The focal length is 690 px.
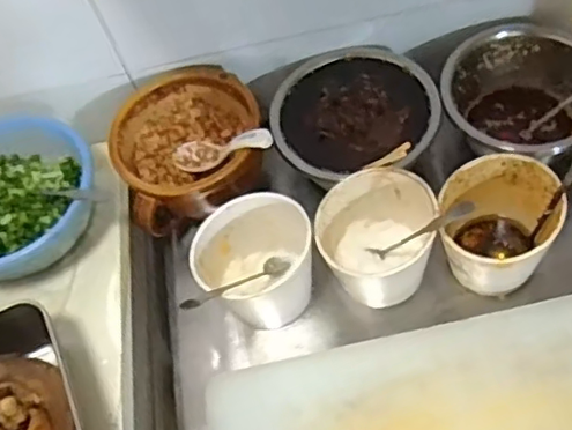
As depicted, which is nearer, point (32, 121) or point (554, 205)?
point (554, 205)

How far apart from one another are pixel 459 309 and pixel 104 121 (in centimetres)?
41.6

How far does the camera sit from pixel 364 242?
0.69 meters

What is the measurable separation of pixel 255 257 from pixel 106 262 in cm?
14.5

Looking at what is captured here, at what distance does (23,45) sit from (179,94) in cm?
15.9

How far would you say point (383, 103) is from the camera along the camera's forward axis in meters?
0.72

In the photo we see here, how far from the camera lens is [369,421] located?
597 mm

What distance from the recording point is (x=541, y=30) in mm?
713

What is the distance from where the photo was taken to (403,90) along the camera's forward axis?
2.403 feet

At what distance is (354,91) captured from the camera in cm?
72.6

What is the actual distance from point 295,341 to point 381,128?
0.23 meters

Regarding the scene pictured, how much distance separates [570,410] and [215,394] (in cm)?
31.9

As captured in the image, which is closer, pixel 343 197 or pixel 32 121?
pixel 343 197

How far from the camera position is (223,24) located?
2.495 ft

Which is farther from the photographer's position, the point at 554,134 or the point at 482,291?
the point at 554,134

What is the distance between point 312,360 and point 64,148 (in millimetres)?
340

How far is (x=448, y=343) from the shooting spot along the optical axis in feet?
2.04

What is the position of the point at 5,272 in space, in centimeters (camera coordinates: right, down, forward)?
(-25.3, 5.4, 66.8)

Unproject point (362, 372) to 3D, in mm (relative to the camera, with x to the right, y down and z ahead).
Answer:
(70, 145, 621)

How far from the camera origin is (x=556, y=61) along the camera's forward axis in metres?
0.76

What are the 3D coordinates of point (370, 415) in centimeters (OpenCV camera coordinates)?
(7.5, 17.9, 60.0)
